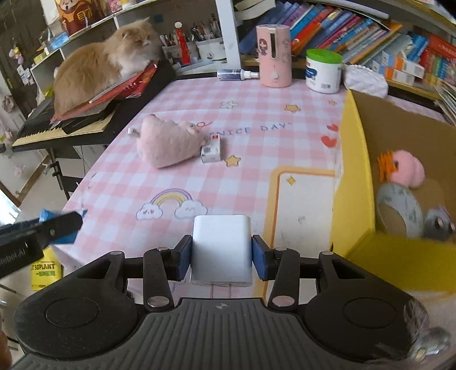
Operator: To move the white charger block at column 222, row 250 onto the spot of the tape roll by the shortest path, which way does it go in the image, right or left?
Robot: Right.
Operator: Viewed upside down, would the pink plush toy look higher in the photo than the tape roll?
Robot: No.
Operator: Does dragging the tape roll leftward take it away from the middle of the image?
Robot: No.
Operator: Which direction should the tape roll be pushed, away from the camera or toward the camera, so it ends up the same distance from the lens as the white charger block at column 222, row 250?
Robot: Toward the camera.
